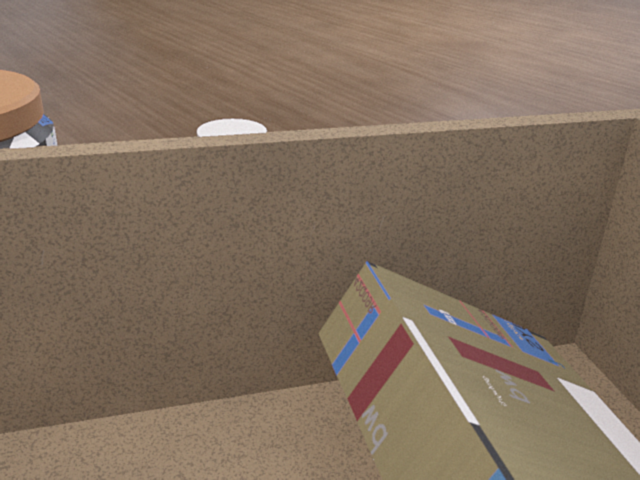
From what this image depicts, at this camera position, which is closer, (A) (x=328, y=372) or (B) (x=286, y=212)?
(B) (x=286, y=212)

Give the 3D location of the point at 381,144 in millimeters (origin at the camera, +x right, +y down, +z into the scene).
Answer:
(23, -36, 255)

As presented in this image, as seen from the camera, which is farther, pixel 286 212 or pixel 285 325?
pixel 285 325

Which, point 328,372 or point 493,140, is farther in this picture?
point 328,372

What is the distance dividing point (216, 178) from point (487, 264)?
128 mm

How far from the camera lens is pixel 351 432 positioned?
28.0cm

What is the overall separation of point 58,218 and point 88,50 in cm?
64.6

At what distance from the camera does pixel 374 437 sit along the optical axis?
8.18 inches

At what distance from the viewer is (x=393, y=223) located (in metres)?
0.27

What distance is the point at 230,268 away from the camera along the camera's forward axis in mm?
264

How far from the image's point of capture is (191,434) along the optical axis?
27.6cm

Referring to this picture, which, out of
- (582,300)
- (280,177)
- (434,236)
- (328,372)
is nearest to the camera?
(280,177)

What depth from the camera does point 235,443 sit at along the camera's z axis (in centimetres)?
27.3

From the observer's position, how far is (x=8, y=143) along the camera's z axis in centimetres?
29.5

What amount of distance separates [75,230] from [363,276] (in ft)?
0.34

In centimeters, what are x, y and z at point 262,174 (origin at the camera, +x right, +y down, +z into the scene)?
(-2.1, -2.4, 24.8)

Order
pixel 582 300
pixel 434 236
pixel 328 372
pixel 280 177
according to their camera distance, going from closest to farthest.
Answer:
1. pixel 280 177
2. pixel 434 236
3. pixel 328 372
4. pixel 582 300

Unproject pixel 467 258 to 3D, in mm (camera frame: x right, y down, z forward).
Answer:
(64, 8, 293)

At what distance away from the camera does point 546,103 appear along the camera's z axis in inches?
27.18

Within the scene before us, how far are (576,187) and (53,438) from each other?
0.24 m

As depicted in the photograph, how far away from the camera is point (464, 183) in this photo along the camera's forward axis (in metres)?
0.27

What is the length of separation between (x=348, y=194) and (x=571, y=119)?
98 mm

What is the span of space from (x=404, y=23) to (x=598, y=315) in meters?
0.78
